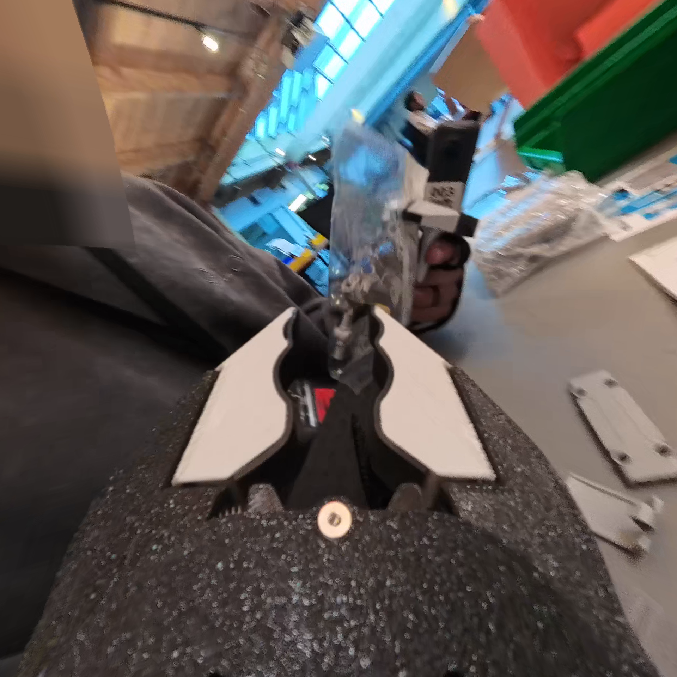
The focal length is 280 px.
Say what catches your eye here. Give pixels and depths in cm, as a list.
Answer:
- garment (110,329): 27.0 cm
- green bin (615,110): 32.7 cm

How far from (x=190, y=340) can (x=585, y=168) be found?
52.9 cm

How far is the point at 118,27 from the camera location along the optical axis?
2770mm

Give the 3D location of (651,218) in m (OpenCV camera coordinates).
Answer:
(0.292, -0.112, 0.265)

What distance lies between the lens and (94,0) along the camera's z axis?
2431 mm

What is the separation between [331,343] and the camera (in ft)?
0.541

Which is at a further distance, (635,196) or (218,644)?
(635,196)

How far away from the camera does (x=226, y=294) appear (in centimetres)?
31.7

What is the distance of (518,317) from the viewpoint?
290 millimetres

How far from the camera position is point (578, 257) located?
0.962ft

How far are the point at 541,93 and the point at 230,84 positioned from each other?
5657 mm

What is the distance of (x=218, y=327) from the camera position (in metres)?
0.310

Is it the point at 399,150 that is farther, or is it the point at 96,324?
the point at 96,324

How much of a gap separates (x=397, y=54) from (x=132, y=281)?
22.429 feet

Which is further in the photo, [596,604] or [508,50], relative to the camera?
[508,50]

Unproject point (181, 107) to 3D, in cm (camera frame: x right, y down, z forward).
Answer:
(-235.0, -344.9, 423.9)

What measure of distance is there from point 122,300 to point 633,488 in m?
0.390

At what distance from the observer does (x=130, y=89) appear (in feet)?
10.127
